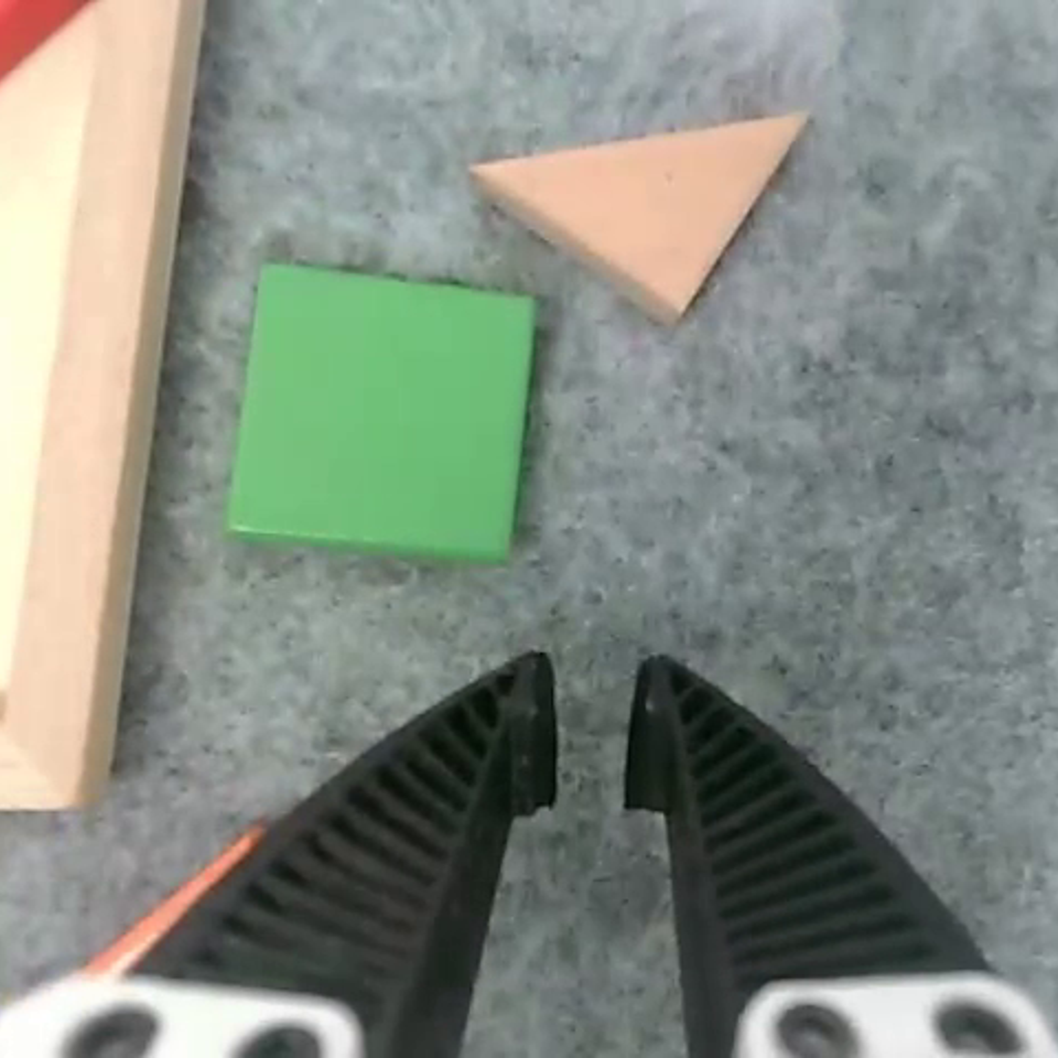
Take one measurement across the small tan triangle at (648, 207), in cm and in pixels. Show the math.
Actual span ~ 2.4 cm
Edge pixels: (637, 136), (666, 322)
Span in the image = sqrt((666 - 637)**2 + (322 - 136)**2) = 188 px
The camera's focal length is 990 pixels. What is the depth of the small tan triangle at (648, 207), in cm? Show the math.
Depth = focal length * actual span / span in the image = 990 * 2.4 / 188 = 12.6 cm
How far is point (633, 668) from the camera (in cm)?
13.2
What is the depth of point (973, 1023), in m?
0.071
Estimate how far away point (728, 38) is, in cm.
14.1
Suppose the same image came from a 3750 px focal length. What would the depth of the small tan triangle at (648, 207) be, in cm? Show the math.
Depth = focal length * actual span / span in the image = 3750 * 2.4 / 188 = 47.9 cm
